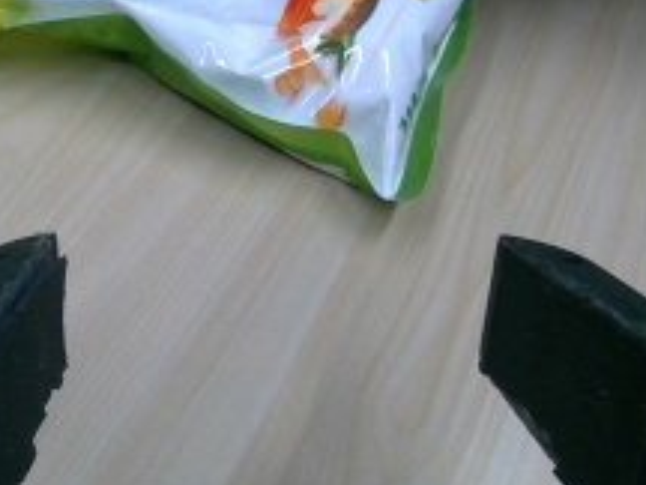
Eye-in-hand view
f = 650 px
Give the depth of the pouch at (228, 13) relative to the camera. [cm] 24.0 centimeters
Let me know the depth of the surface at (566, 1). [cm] 32.9 centimeters
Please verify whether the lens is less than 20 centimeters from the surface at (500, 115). nope
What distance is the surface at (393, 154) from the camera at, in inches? 8.5 inches
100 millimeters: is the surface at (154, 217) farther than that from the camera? yep
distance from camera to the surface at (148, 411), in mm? 173 millimeters
